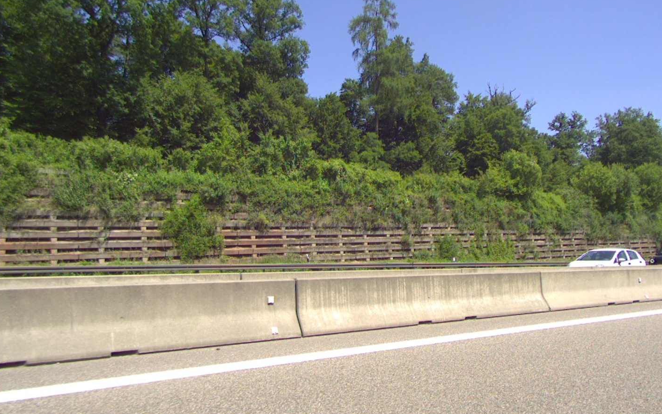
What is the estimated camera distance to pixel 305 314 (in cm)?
671

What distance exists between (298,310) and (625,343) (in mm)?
4610

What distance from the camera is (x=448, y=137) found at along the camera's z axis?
262 ft

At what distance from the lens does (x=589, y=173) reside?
193 ft

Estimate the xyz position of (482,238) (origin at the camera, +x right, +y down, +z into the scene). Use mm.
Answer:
(14169, 2837, 44119)

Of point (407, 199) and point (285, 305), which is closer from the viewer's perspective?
point (285, 305)

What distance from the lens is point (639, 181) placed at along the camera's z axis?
63430 millimetres

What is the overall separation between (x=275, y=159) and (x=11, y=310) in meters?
30.3

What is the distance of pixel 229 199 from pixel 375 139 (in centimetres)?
3344

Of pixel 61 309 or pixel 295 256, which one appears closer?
pixel 61 309

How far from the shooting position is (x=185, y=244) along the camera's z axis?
92.0 feet

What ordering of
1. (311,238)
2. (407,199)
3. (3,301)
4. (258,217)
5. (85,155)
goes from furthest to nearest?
1. (407,199)
2. (311,238)
3. (258,217)
4. (85,155)
5. (3,301)

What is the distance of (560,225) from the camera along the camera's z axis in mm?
51289

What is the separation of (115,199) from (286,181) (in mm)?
11783

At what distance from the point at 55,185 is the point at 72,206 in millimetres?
1453

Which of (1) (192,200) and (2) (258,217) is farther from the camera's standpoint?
(2) (258,217)

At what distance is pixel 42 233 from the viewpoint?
2442 cm

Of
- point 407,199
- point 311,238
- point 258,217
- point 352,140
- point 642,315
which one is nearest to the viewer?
point 642,315

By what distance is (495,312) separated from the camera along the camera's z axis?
898cm

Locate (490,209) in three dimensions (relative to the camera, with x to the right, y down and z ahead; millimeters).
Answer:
(15410, 292, 45778)

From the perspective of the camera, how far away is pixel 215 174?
31.0m

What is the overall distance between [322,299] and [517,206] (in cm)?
4539

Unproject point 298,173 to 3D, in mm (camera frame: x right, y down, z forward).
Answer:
(-2469, -2386, 35025)
